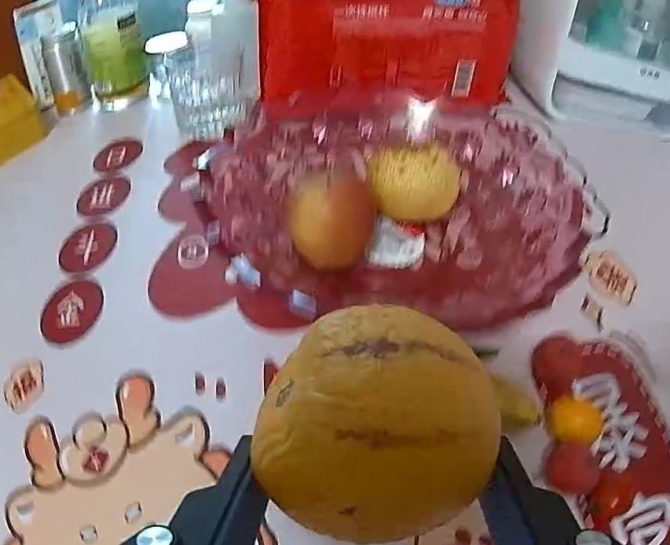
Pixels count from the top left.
Depth reading at pixel column 444, row 28? Roughly is fine. Answer in a sentence.
It's roughly 449 mm from the lens.
From where this photo was taken, how far away is pixel column 318, row 293? Roughly is fine. Answer in a sentence.
Its depth is about 310 mm.
How far away does pixel column 307, row 28 sit from the point where this was shot? Roughly is fine. Tell me briefly.
423 mm or so.
In this picture, how far from the camera is pixel column 540, row 356? Roughly is fine. Answer in a sentence.
It's about 290 mm away.
Pixel column 437, row 69 closer than pixel column 275, row 164?
No
From where this photo was taken, how far away is pixel column 67, row 319? Roughly is fine. Tell me briefly.
325 mm or so.
